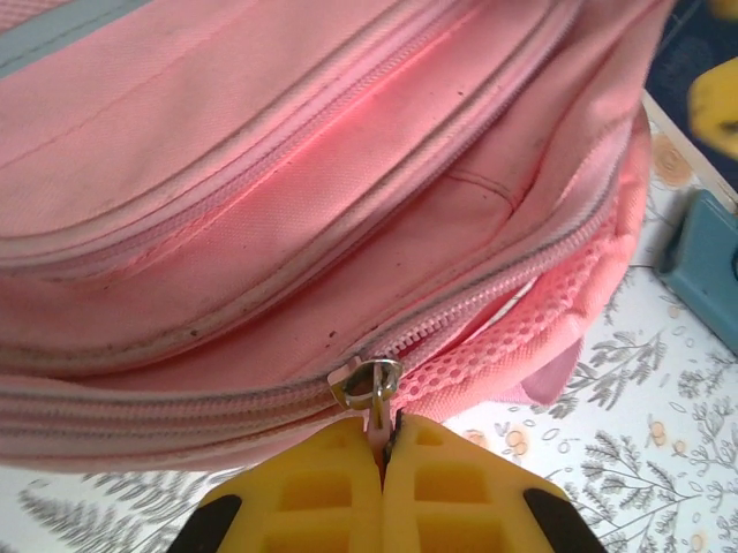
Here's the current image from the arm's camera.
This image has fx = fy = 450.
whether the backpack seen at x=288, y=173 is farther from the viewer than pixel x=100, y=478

no

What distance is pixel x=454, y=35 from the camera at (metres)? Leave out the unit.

0.136

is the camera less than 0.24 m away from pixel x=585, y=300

yes

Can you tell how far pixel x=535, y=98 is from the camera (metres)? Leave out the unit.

0.127

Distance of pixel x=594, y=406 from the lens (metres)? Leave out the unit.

0.250

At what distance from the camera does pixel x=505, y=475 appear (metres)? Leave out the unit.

0.069

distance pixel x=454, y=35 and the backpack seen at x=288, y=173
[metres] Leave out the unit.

0.067

